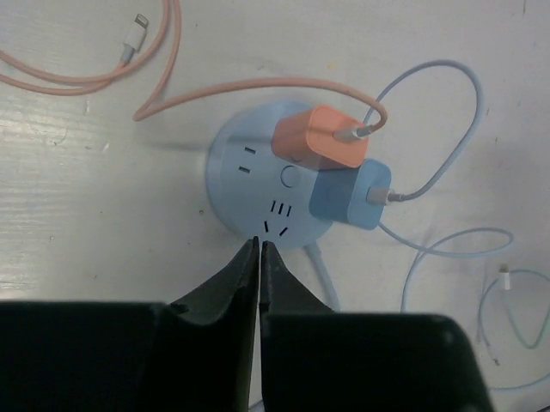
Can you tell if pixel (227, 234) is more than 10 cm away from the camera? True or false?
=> true
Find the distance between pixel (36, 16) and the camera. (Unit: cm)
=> 17.9 cm
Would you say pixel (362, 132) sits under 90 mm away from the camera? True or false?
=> false
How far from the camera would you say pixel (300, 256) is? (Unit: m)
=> 0.270 m
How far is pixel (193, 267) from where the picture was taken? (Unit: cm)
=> 23.1 cm
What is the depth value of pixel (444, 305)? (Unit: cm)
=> 36.2 cm
